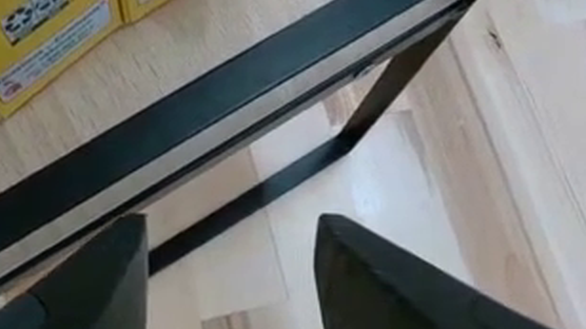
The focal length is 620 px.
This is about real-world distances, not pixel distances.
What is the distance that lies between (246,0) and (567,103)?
24.2cm

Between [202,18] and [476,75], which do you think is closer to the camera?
[202,18]

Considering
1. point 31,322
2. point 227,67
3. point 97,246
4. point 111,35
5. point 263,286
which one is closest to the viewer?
point 31,322

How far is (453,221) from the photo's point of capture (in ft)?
1.08

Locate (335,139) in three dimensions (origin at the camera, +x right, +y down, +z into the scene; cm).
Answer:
(2.0, -1.3, 32.3)

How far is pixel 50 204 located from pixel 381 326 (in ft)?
0.23

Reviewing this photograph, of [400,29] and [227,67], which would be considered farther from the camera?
[400,29]

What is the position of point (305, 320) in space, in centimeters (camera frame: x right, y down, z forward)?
(0.4, 7.4, 30.5)

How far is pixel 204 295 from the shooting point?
0.30 metres

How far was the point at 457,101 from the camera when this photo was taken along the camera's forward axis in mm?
349

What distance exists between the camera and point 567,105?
359mm

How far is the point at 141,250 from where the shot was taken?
0.09 meters

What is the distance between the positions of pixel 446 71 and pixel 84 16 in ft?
0.81

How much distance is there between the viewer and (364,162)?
0.33 meters

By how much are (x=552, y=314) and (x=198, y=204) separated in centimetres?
17.7

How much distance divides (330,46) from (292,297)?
7.52 inches

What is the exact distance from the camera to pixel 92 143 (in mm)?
123

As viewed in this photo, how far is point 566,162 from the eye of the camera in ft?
1.15

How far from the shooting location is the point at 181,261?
0.991 feet

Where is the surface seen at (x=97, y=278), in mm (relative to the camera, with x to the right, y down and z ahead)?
(-25, 15, 76)

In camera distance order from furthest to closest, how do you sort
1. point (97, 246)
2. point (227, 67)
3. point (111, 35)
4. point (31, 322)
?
point (111, 35), point (227, 67), point (97, 246), point (31, 322)

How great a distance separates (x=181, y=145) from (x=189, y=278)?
0.602 ft

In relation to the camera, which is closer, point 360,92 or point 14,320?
point 14,320
